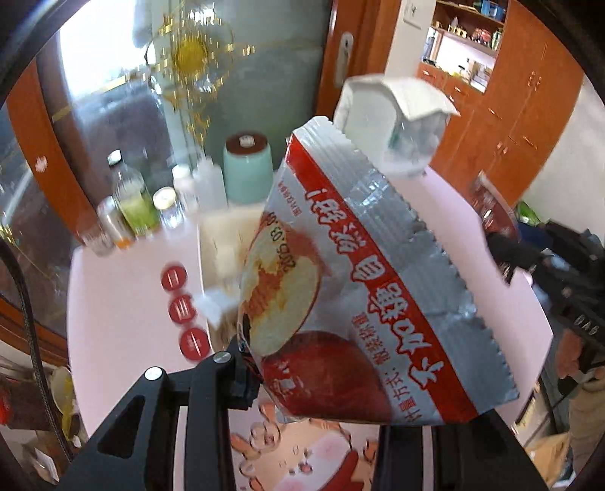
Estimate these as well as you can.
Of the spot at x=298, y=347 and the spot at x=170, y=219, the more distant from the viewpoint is the spot at x=170, y=219.
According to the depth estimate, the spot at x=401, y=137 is 18.7 inches from the camera.
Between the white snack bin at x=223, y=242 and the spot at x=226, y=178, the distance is 5.7 inches.
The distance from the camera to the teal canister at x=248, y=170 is 16.9 inches.
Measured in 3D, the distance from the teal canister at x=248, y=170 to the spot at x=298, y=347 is 16.7 inches.
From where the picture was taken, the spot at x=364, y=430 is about 10.7 inches away.
